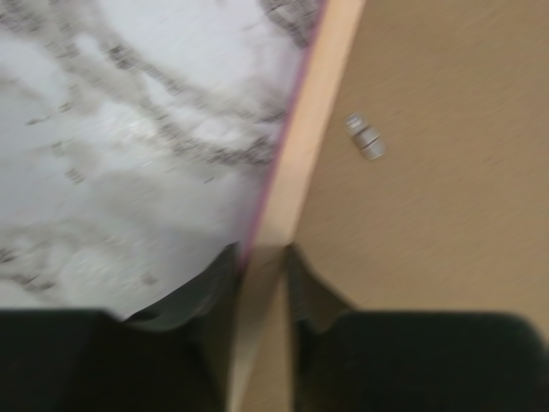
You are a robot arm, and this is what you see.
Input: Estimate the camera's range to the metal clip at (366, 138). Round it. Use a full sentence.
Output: From the lens, the metal clip at (366, 138) is about 6 inches away.
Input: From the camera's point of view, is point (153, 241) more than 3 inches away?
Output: Yes.
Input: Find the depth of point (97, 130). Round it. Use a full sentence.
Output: In camera coordinates, point (97, 130) has a depth of 6 inches.
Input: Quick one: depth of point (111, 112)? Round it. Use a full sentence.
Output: The z-distance from the camera to point (111, 112) is 6 inches.
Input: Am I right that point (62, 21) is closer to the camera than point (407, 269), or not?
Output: Yes.
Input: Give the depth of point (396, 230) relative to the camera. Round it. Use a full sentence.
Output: From where the picture was taken, point (396, 230) is about 7 inches away.
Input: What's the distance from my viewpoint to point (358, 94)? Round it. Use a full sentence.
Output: In this image, the depth of point (358, 94) is roughly 6 inches.
